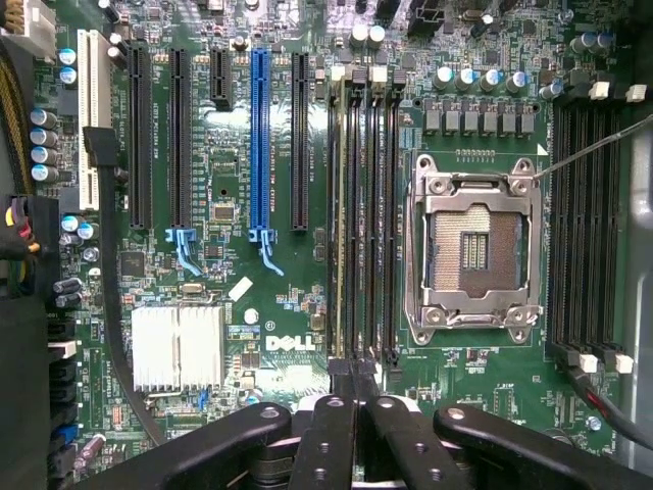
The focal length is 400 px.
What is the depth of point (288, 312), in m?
0.214
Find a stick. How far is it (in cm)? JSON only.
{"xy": [340, 226], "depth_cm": 21.1}
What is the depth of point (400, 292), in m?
0.217
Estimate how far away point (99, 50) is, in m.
0.191
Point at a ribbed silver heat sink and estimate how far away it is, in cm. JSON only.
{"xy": [179, 346], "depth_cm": 20.3}
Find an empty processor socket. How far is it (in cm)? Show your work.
Location: (471, 251)
Edges: (472, 175), (472, 328)
Size in pixels = 328 - 175 = 153 px
True size ~ 8.3 cm
Depth = focal length * true size / size in pixels = 400 * 8.3 / 153 = 21.7 cm
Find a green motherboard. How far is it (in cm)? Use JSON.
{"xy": [234, 153], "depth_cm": 21.0}
